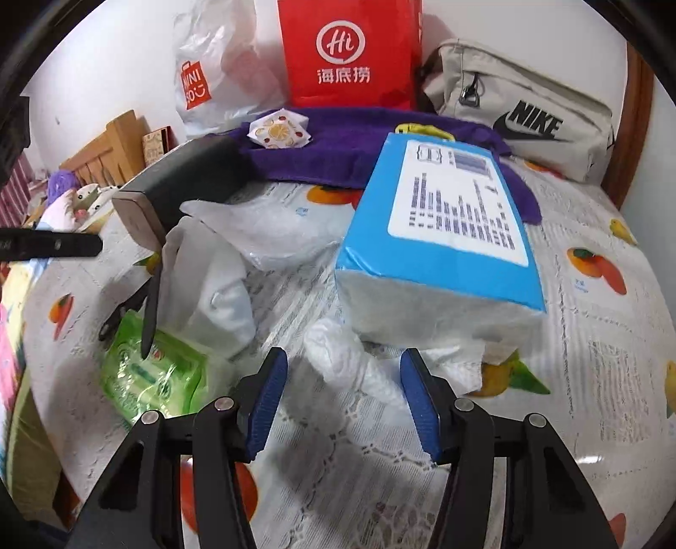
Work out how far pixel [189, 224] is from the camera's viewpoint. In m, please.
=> About 0.146 m
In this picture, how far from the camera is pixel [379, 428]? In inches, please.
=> About 4.0 in
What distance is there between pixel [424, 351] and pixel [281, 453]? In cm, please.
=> About 8.5 cm
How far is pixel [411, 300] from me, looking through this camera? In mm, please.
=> About 95 mm
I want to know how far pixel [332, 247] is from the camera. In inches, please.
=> About 7.3 in
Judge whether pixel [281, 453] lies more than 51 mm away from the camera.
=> Yes
